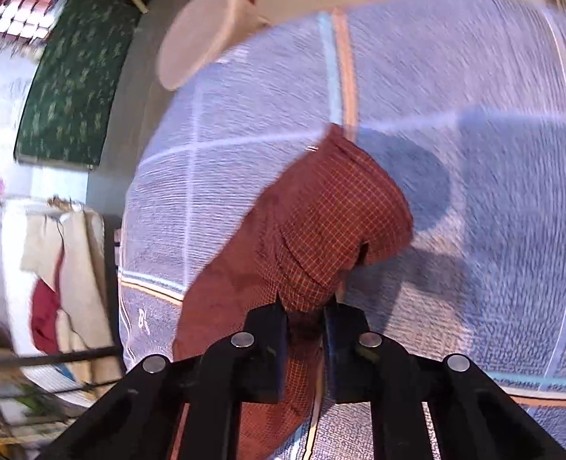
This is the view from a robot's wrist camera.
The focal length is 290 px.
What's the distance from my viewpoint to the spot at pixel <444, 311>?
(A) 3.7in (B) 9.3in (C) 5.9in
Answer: C
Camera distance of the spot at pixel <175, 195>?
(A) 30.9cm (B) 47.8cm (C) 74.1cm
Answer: A
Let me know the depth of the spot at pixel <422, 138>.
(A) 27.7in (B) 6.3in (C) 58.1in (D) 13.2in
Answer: B
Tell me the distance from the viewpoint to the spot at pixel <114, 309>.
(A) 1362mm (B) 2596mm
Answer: A
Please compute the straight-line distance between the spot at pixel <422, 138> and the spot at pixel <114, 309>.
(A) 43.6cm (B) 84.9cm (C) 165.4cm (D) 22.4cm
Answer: C
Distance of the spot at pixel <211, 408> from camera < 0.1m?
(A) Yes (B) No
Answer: A
